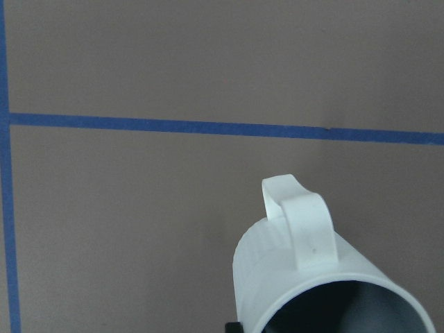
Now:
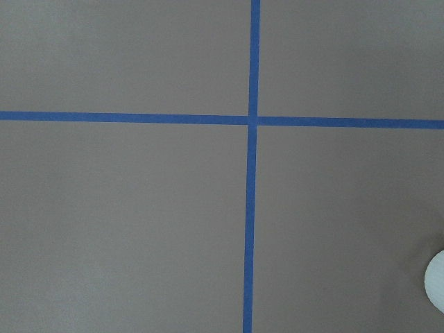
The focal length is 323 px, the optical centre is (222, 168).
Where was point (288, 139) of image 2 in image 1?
[51, 144]
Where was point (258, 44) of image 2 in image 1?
[4, 13]
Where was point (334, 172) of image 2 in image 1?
[111, 187]
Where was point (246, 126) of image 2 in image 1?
out of view
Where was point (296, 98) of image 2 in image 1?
[58, 89]
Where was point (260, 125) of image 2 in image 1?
[13, 124]
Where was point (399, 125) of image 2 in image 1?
[193, 129]
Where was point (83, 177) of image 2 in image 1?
out of view
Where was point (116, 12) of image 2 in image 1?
out of view
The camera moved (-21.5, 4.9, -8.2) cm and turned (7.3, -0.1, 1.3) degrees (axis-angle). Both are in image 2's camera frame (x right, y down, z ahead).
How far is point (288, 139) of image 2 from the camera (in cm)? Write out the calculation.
Same point in image 1: (51, 144)
Lens distortion: small
Corrected for the turn = (51, 144) rotated by (-7.3, 0.1, -1.3) degrees = (52, 189)
Shift in x = 52 − 288 = -236 px
Pixels from centre = 52 − 222 = -170 px
Depth = (focal length × move right − pixels from centre × move ahead) / shift = (323 × (-21.5) − (-170) × (-8.2)) / (-236) = (-6944.5 − 1394) / (-236) = -8338.5 / (-236) = 35.3 cm
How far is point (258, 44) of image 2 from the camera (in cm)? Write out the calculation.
Same point in image 1: (4, 13)
Lens distortion: small
Corrected for the turn = (4, 13) rotated by (-7.3, 0.1, -1.3) degrees = (13, 66)
Shift in x = 13 − 258 = -245 px
Pixels from centre = 13 − 222 = -209 px
Depth = (focal length × move right − pixels from centre × move ahead) / shift = (323 × (-21.5) − (-209) × (-8.2)) / (-245) = (-6944.5 − 1713.8) / (-245) = -8658.3 / (-245) = 35.3 cm
